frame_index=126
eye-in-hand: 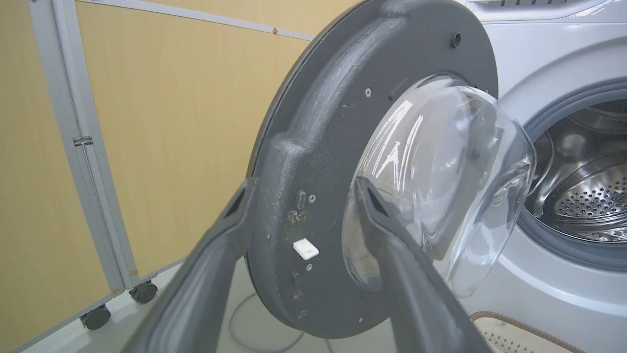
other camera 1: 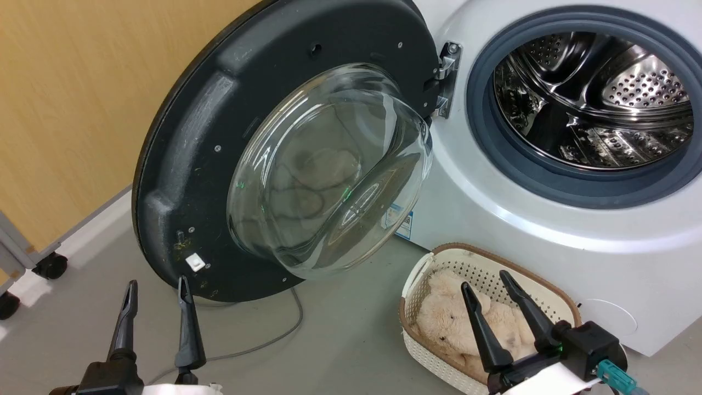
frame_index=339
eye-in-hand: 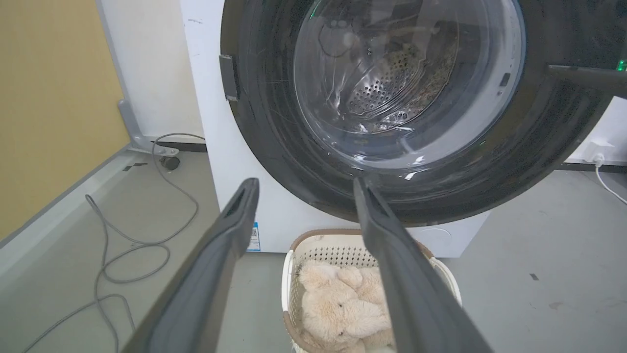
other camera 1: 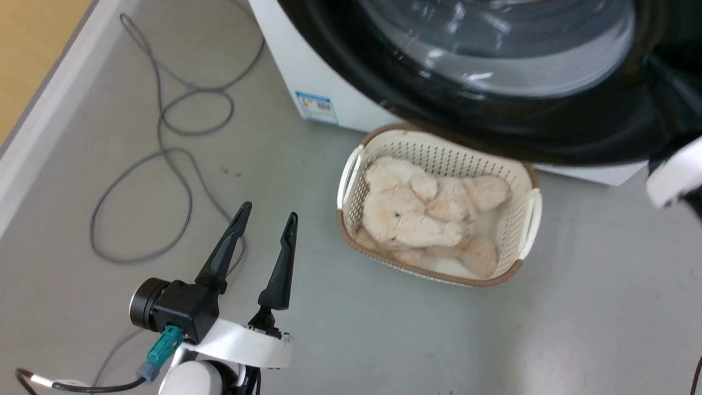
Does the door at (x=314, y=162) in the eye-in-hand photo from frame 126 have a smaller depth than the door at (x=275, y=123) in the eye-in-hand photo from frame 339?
yes
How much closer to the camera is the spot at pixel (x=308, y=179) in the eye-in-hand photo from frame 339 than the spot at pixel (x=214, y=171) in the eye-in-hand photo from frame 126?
0.319 m
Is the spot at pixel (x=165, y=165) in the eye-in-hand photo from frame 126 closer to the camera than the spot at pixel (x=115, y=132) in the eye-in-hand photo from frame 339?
yes
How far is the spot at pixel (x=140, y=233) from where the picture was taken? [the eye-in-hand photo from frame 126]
0.652 m
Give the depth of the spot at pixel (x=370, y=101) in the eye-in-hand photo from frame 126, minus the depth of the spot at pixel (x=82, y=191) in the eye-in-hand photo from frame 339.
-0.557 m
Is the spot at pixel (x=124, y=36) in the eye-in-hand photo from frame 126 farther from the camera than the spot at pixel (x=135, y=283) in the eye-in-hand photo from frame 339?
no
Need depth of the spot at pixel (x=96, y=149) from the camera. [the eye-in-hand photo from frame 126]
0.513 m
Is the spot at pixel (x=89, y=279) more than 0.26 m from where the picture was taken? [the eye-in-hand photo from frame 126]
yes
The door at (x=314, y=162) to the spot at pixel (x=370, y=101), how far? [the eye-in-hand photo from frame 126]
0.079 m
